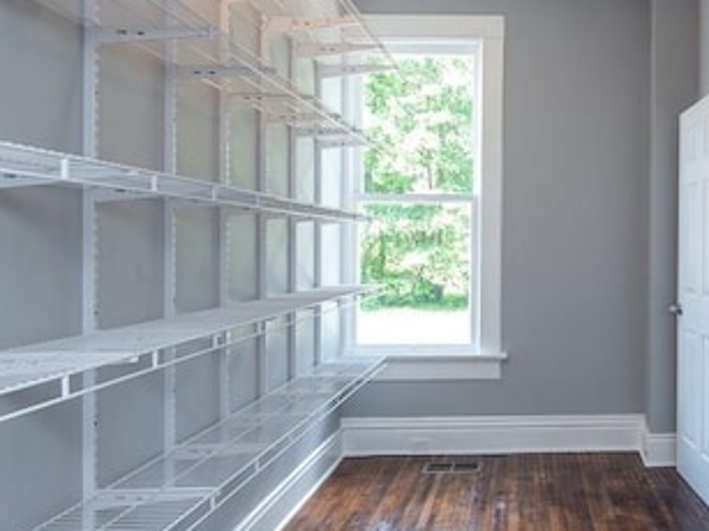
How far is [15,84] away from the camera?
2.02 meters

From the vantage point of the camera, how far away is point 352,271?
18.4ft

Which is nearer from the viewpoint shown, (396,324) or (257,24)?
(257,24)

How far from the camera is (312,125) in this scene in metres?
4.33

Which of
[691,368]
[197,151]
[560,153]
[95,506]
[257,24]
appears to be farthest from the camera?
[560,153]

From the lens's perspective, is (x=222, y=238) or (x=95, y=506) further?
(x=222, y=238)

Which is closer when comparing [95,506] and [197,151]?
[95,506]

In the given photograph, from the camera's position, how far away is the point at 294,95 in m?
3.38

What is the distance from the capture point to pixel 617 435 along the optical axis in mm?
5467

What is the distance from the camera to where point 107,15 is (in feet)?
8.09

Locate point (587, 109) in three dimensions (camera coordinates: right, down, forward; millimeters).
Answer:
(1332, -885, 5511)

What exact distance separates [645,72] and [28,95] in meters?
4.19

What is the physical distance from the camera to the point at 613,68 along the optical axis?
18.0ft

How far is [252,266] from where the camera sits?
3.73 m

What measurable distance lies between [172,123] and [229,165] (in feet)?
1.97

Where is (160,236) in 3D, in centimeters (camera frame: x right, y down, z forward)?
(-54, -8, 277)

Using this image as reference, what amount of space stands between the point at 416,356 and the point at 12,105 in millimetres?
3782

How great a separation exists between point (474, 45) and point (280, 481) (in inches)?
110

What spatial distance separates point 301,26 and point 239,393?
148 cm

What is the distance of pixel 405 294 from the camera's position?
5.65 m

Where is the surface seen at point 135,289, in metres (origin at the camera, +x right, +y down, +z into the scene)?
(-0.58, 0.07, 2.60)

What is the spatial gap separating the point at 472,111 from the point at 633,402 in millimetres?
1928

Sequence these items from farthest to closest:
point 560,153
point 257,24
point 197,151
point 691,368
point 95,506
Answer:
point 560,153 > point 691,368 > point 257,24 > point 197,151 > point 95,506
